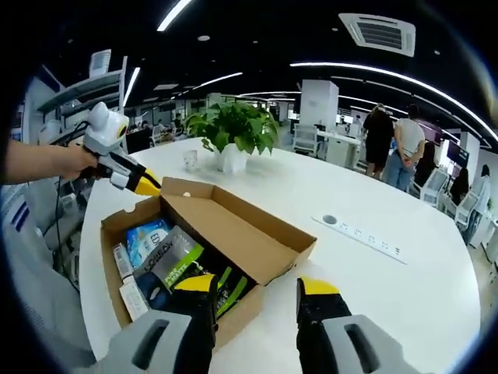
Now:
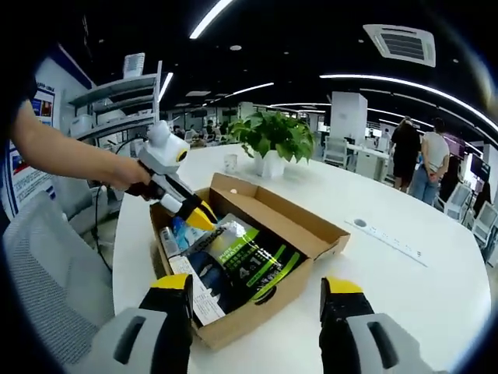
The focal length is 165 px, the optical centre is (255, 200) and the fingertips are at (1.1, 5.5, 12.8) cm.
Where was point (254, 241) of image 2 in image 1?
[198, 261]
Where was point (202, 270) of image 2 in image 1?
[151, 294]
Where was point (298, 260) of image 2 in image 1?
[245, 287]
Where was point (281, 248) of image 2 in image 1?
[226, 271]
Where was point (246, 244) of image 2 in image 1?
[190, 264]
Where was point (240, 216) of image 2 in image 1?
[187, 230]
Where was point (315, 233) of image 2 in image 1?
[276, 238]
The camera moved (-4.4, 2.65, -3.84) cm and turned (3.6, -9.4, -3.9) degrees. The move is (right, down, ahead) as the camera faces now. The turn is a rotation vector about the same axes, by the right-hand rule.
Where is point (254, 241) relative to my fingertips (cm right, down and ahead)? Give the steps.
Match in image 1: (198, 261)
Lens distortion: too large to triangulate
Depth ~ 23.5 cm
Right of the camera = (x - centre x) * depth / focal length = (254 - 255) * 23.5 / 165 = -0.1 cm
Down from the camera = (y - centre y) * depth / focal length = (241 - 200) * 23.5 / 165 = 5.8 cm
From the fingertips = (right, down, depth) - fingertips = (-0.1, 5.8, 23.5) - (1.1, 5.5, 12.8) = (-1.2, 0.3, 10.7) cm
If I closed now, would that point be between the fingertips? no
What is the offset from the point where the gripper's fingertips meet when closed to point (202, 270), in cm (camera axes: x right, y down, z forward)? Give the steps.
Match in image 1: (151, 294)
Lens distortion: too large to triangulate
Depth ~ 21.4 cm
Right of the camera ~ -7.7 cm
Down from the camera ~ 10.1 cm
From the fingertips = (right, down, depth) - fingertips = (-7.7, 10.1, 21.4) - (1.1, 5.5, 12.8) = (-8.8, 4.6, 8.6) cm
If I closed now, would that point be between the fingertips? no
